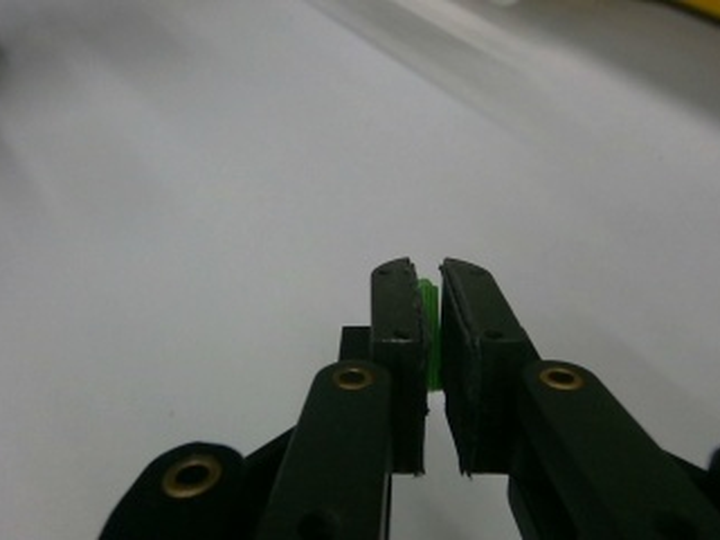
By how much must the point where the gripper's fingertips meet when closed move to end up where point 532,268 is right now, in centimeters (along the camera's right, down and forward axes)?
(4.4, -0.7, 5.2)

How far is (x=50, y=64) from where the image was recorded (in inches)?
10.66

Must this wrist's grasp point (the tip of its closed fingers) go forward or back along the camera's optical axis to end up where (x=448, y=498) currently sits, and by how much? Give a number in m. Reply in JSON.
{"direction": "forward", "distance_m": 0.021}

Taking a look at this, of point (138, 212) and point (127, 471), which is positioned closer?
point (127, 471)

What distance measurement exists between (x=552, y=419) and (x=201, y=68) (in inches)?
9.74

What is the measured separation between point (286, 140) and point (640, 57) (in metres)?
0.160

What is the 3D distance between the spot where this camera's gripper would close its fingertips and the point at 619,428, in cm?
5.8

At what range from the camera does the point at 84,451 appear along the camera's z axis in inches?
6.14

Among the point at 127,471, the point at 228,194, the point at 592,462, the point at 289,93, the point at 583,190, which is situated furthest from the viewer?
the point at 289,93

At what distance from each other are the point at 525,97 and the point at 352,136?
0.076 metres

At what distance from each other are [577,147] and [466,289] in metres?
0.128

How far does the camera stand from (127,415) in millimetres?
160

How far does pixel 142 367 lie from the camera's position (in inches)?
6.61

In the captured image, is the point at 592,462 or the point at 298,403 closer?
the point at 592,462

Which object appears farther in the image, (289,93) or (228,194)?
(289,93)

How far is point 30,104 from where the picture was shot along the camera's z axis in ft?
0.833

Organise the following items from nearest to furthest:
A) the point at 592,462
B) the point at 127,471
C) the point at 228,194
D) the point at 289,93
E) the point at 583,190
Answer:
the point at 592,462 → the point at 127,471 → the point at 583,190 → the point at 228,194 → the point at 289,93

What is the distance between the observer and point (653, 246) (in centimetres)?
16.1

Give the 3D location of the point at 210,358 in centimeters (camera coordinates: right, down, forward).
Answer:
(-5.0, 3.0, 16.6)

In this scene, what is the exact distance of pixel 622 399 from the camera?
0.452 feet

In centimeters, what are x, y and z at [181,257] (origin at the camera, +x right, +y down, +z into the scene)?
(-6.8, -0.5, 18.9)

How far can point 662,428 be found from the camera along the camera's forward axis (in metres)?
0.132

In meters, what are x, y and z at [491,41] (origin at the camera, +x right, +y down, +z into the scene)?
(0.063, -0.109, 0.229)

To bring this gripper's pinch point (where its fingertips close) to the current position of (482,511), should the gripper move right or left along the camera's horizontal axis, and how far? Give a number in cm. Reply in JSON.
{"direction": "right", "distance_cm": 1.9}

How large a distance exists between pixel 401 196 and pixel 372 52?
0.092 meters

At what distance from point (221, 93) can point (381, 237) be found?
0.119 m

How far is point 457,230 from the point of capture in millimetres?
177
